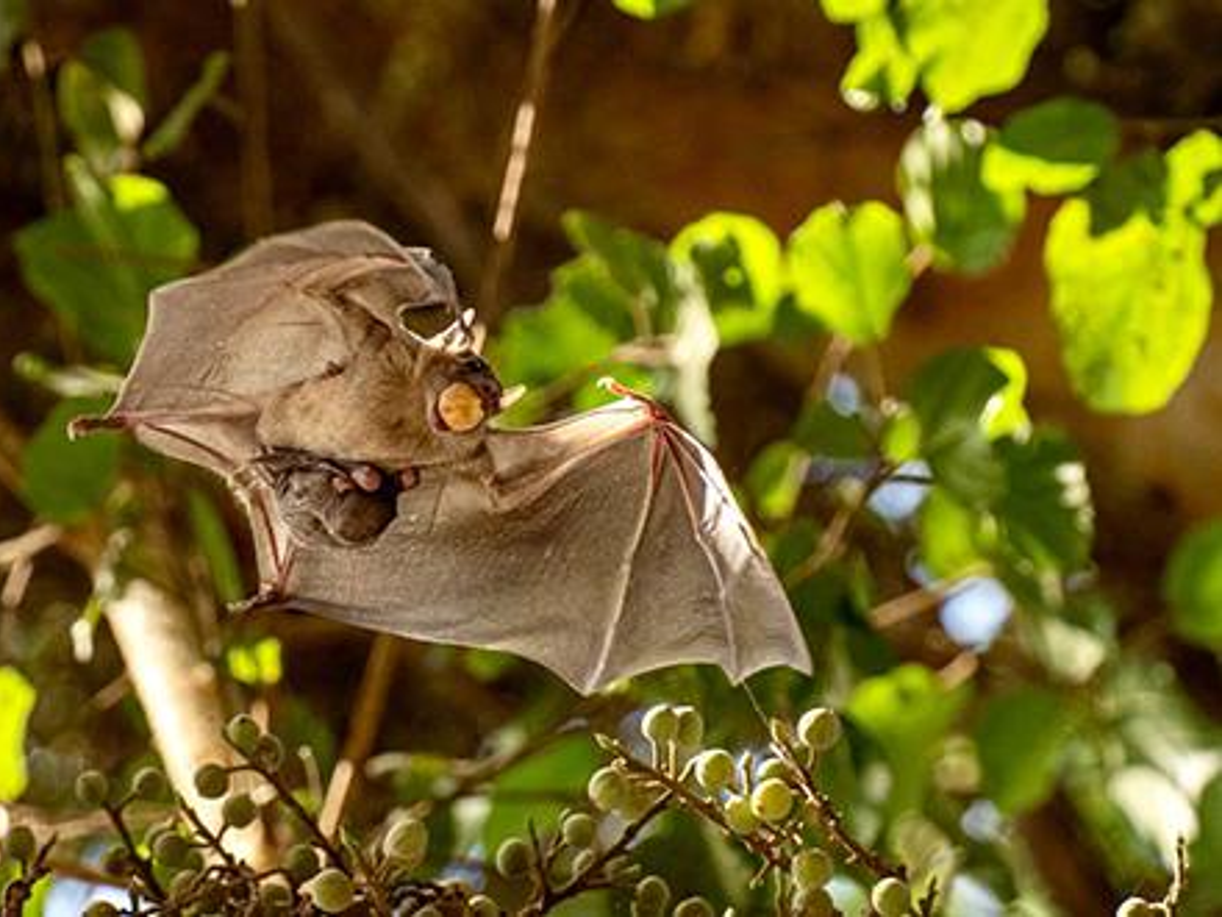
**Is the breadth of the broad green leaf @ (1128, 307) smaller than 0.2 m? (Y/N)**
Y

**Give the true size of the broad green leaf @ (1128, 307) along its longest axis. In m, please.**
0.12

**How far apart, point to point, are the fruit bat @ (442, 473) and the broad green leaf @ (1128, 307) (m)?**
0.44

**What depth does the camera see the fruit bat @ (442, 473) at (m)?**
1.60

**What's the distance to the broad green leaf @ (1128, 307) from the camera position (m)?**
1.83

